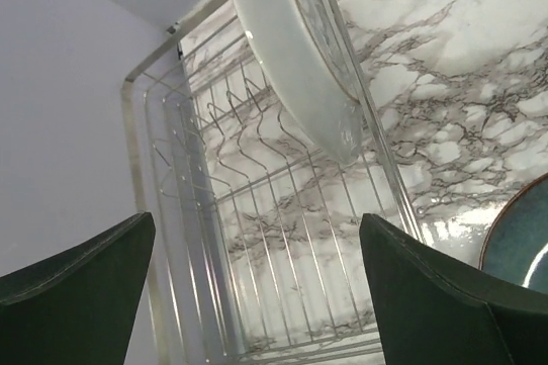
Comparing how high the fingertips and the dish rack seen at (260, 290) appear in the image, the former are higher.
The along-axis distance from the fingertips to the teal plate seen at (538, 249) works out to 3.2 in.
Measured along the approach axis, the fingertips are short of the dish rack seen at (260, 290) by 4.6 in.
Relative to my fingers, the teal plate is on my right.
